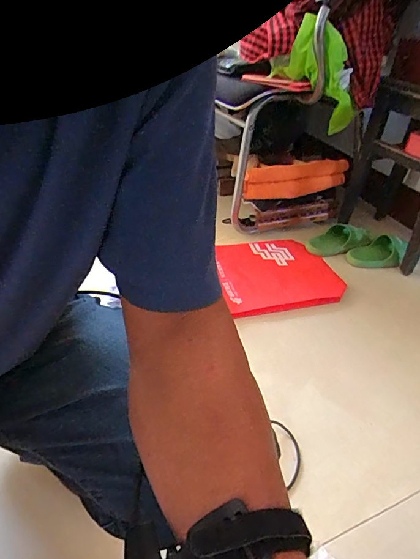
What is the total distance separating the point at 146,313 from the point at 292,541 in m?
0.166

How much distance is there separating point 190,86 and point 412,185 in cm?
114.1

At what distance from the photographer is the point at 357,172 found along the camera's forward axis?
113.1cm

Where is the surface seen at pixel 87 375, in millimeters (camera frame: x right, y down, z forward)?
(-110, 87, 339)

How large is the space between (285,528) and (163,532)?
0.081 m

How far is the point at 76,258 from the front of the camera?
0.859 ft

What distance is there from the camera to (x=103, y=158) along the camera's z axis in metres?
0.222

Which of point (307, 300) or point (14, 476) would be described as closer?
point (14, 476)

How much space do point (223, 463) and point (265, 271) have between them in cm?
87.1

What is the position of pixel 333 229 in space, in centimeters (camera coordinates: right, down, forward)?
(39.3, -16.1, 119.5)

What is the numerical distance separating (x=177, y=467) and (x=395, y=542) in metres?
0.523

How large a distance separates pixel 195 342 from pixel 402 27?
1081 mm

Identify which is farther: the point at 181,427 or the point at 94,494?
the point at 94,494

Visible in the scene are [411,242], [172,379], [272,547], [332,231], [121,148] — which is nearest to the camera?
[272,547]

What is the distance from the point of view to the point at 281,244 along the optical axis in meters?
1.157

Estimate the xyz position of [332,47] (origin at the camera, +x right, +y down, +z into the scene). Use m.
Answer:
(0.272, -0.516, 0.831)

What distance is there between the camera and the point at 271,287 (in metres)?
1.006

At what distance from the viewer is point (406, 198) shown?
118.3 centimetres

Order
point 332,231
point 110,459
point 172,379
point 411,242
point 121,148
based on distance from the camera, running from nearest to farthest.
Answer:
point 121,148
point 172,379
point 110,459
point 411,242
point 332,231

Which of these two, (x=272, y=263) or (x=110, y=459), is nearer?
(x=110, y=459)

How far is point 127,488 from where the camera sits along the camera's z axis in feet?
0.953

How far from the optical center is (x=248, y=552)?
178mm

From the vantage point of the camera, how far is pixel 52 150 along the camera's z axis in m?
0.212
